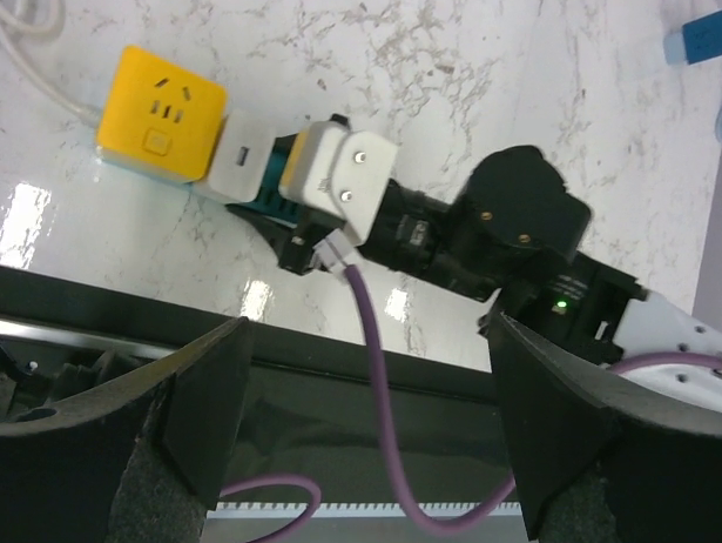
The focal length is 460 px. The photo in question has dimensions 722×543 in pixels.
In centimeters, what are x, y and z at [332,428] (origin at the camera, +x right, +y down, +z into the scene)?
(-2.6, 14.6, 43.0)

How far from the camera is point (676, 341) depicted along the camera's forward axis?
271 mm

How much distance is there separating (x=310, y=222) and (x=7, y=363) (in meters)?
0.235

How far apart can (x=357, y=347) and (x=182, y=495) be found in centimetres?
35.2

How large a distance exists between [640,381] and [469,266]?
12.3 centimetres

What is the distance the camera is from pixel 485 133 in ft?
1.681

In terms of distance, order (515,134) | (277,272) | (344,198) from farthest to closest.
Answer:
(515,134) → (277,272) → (344,198)

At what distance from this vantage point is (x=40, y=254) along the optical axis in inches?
12.39

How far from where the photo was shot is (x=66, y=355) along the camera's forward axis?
12.51 inches

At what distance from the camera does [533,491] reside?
0.107m

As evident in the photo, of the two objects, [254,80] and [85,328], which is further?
[254,80]

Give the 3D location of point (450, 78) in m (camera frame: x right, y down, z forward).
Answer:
(0.095, -0.205, 0.484)

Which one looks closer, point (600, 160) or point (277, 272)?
point (277, 272)

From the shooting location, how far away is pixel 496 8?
0.512m

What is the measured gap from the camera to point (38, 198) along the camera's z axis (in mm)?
312

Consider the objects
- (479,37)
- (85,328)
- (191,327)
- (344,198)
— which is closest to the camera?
(344,198)

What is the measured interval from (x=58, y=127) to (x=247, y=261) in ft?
0.524

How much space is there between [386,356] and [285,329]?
0.371 ft

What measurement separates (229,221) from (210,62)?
0.125m

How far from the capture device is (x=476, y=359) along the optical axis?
52.5 centimetres

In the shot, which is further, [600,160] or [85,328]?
[600,160]

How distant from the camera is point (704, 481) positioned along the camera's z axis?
0.171 feet

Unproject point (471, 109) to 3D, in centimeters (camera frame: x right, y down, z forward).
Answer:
(12.1, -17.7, 50.1)
